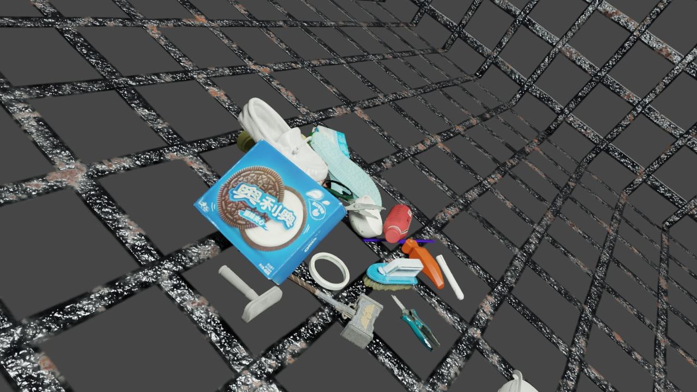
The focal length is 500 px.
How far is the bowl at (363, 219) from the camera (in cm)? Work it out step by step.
Opposite edges: (366, 195), (366, 238)
Physical span across the view ≈ 10.4 cm
Apparent span = 238 - 195 = 43 px
Depth = focal length × physical span / apparent span = 500 × 10.4 / 43 = 120.9 cm
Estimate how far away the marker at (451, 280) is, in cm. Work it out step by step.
Opposite edges: (438, 255), (462, 299)
Physical span across the view ≈ 12.9 cm
Apparent span = √((462 - 438)² + (299 - 255)²) = 50 px
Depth = focal length × physical span / apparent span = 500 × 12.9 / 50 = 129.0 cm
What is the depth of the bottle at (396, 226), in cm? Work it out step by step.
Opposite edges: (403, 204), (391, 243)
Physical span across the view ≈ 10.2 cm
Apparent span = √((403 - 391)² + (243 - 204)²) = 41 px
Depth = focal length × physical span / apparent span = 500 × 10.2 / 41 = 124.4 cm
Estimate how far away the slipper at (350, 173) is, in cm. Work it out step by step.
Opposite edges: (310, 136), (381, 204)
Physical span across the view ≈ 25.9 cm
Apparent span = √((381 - 310)² + (204 - 136)²) = 98 px
Depth = focal length × physical span / apparent span = 500 × 25.9 / 98 = 132.1 cm
